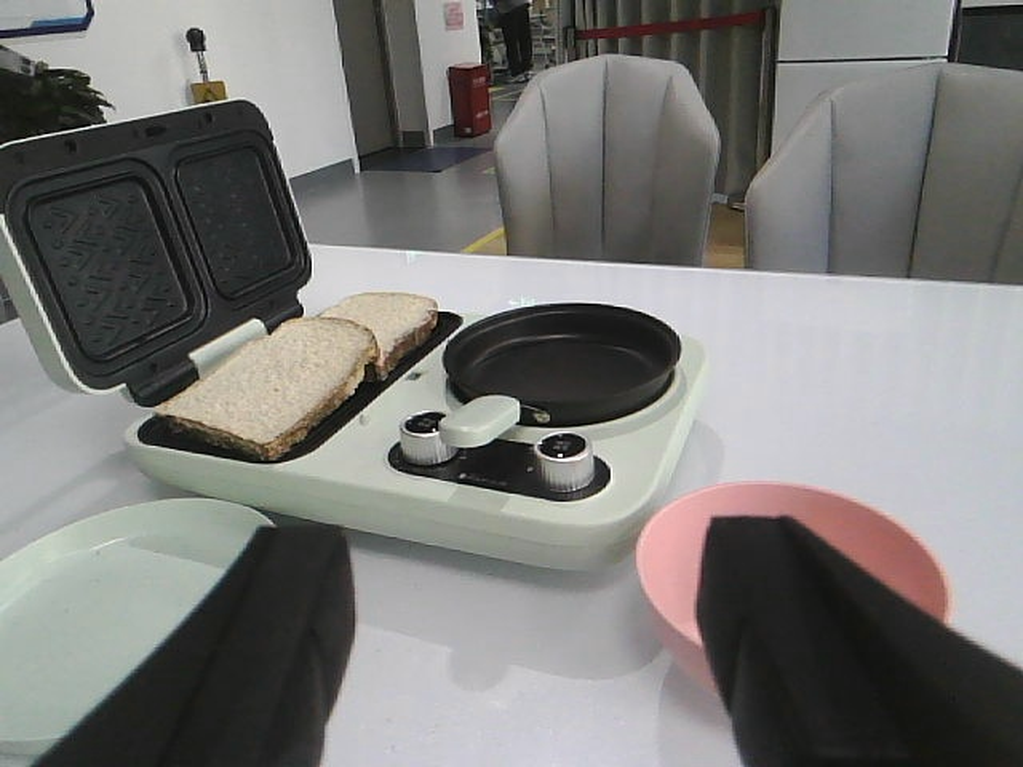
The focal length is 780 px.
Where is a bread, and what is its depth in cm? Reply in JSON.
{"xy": [285, 379], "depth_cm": 53.1}
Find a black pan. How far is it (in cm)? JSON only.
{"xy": [581, 363], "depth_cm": 56.9}
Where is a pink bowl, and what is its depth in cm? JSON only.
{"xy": [883, 547], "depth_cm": 38.0}
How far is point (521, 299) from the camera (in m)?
0.863
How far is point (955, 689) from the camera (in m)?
0.066
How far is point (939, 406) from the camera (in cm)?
58.9
